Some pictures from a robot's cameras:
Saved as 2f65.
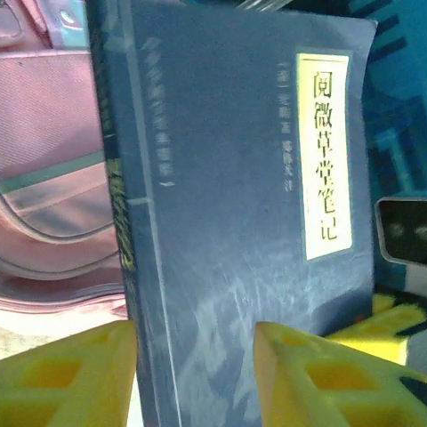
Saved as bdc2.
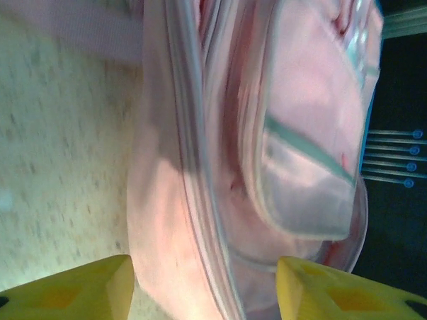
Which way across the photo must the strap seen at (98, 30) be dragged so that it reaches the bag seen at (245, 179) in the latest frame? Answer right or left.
right

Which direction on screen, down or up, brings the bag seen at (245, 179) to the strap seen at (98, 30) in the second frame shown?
up

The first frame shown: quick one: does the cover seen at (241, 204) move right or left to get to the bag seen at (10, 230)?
left

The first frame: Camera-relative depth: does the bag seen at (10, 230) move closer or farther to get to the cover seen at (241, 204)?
closer

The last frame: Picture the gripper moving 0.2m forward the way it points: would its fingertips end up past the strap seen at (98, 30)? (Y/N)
Y

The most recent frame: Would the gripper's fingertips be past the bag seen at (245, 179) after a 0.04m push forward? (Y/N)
N

